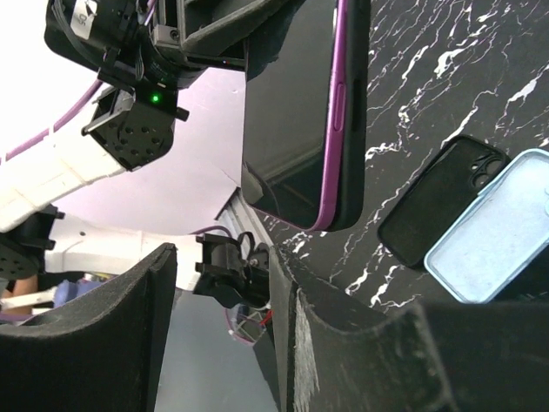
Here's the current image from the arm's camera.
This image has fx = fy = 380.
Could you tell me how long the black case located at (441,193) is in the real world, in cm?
15.3 cm.

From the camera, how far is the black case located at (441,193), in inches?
16.3 in.

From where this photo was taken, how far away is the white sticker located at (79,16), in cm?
25.5 cm.

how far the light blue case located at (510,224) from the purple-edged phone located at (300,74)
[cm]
30.0 cm.

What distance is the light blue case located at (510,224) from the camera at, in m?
0.344 m.

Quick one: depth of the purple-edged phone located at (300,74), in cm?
15.6 cm.

